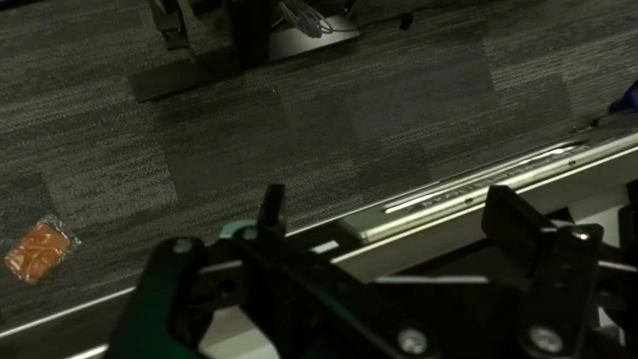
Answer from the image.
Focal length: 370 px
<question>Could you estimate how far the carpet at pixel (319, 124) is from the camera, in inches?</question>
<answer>46 inches</answer>
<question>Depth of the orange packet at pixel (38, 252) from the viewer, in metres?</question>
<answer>1.06 metres</answer>
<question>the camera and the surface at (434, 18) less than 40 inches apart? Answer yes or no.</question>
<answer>No</answer>
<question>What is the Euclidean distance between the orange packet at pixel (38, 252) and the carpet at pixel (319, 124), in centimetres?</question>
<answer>91 centimetres</answer>
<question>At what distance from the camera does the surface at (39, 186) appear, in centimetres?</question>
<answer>106 centimetres</answer>
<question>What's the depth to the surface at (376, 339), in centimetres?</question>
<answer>7 centimetres</answer>
